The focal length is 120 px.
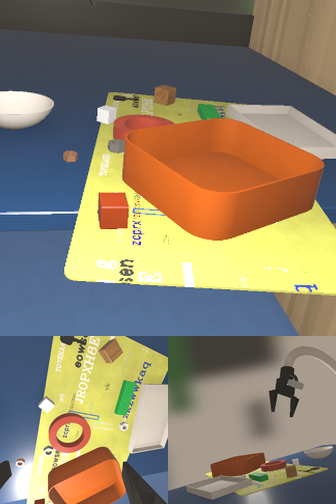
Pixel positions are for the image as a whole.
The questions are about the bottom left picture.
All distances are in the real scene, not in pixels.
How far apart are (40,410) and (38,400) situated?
0.95 inches

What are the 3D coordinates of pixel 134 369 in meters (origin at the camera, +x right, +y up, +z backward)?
(0.138, 0.138, -0.333)

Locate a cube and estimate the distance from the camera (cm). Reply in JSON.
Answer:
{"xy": [46, 404], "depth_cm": 28.8}

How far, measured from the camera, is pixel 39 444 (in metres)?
0.35

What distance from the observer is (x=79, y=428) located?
363 mm

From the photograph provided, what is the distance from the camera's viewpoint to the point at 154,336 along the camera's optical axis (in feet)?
1.03

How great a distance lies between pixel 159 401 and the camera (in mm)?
395

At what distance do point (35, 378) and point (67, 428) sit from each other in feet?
0.49

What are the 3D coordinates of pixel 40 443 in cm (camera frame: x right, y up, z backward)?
(-12.0, -6.5, -35.1)

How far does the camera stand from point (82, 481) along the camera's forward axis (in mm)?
451

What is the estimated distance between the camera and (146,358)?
32.9cm

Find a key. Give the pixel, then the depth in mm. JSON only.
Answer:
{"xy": [70, 340], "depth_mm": 269}

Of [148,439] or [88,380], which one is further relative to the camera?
[148,439]

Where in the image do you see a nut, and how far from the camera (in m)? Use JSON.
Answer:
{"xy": [48, 453], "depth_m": 0.363}

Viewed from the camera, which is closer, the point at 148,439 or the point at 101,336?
the point at 101,336

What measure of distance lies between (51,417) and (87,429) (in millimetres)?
99

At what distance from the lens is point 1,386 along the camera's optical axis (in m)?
0.28

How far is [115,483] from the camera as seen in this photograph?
49.7 cm

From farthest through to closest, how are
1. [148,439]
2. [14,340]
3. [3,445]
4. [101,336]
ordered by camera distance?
[148,439] > [3,445] > [101,336] > [14,340]

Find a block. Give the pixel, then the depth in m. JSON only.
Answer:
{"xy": [110, 351], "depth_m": 0.267}

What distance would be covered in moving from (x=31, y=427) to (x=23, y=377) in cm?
12.3
